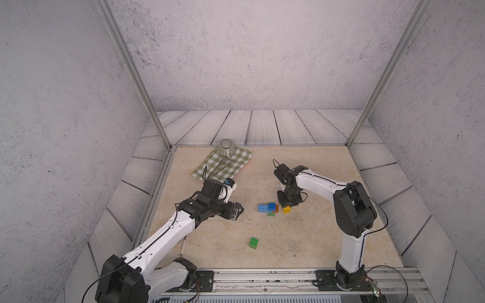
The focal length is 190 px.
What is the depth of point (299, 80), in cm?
95.2
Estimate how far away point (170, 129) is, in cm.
117.4
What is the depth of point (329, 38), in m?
0.812
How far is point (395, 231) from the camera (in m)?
0.886
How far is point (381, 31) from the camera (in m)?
0.793
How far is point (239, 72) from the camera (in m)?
0.925
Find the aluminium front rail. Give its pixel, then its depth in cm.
(238, 283), 75.1 cm
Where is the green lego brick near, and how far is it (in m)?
(253, 243), 0.812 m
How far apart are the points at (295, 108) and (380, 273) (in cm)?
85.4
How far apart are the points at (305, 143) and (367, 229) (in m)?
0.782
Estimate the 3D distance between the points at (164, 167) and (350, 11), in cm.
118.7
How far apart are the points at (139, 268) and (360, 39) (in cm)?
110.7
